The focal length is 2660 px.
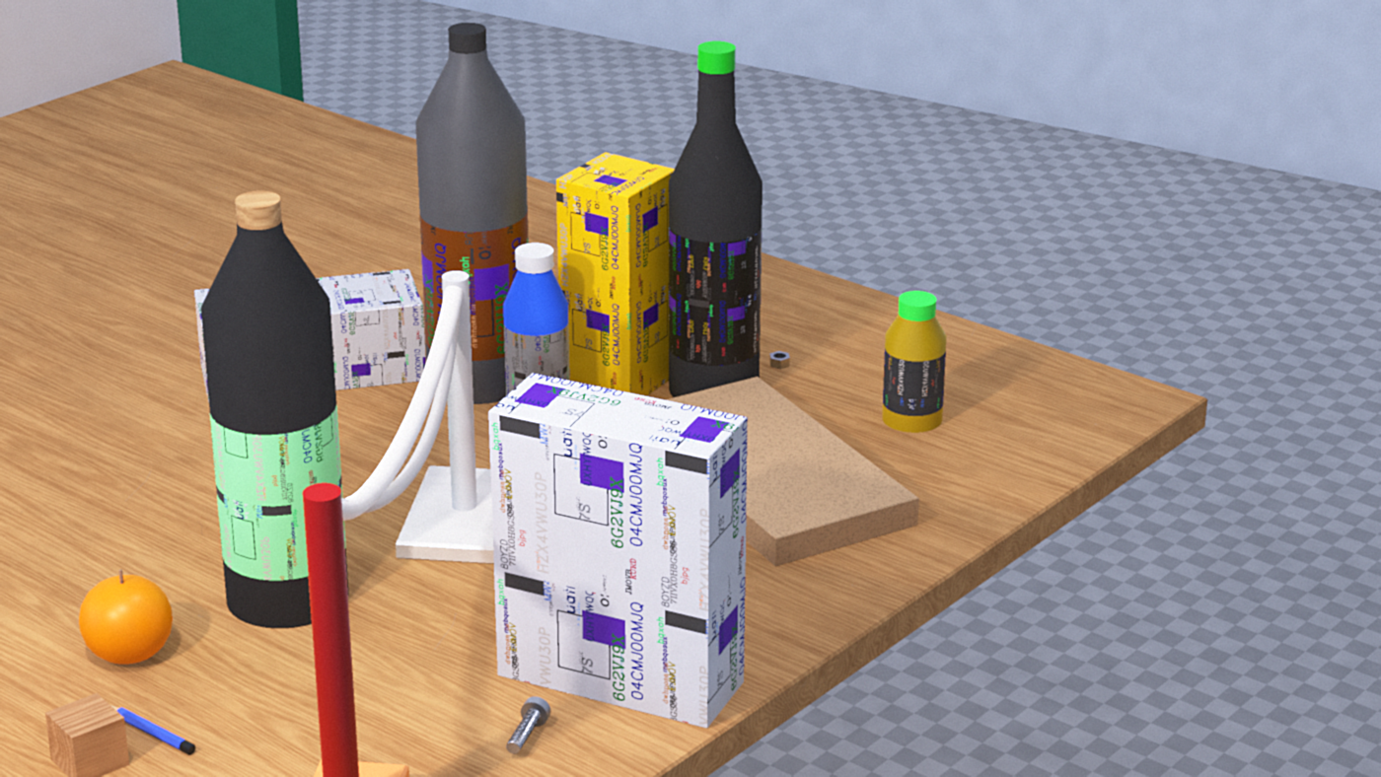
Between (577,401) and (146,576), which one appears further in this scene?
(146,576)

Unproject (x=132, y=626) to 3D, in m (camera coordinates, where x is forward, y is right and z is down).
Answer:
(1.814, -0.380, 0.162)

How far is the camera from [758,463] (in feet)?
6.758

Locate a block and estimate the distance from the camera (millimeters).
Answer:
(87,738), 1708 millimeters

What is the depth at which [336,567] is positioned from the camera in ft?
5.165

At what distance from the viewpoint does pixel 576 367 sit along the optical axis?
7.261 feet

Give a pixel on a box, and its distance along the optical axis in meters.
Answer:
[619, 546], 1.744 meters

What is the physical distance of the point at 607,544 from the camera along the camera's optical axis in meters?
1.747

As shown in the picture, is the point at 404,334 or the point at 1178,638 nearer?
the point at 404,334

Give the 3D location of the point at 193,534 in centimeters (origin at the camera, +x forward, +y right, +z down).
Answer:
(200.8, -37.5, 11.1)

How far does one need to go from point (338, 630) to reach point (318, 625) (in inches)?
0.50

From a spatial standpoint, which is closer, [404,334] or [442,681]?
[442,681]

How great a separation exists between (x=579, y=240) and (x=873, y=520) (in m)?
0.354

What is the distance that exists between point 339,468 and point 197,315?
0.400 meters

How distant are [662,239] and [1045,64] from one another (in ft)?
9.557

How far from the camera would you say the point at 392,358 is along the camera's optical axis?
2.225 m

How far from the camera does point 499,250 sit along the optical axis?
2149 millimetres

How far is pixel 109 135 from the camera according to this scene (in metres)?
2.750

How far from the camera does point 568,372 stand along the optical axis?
7.046ft
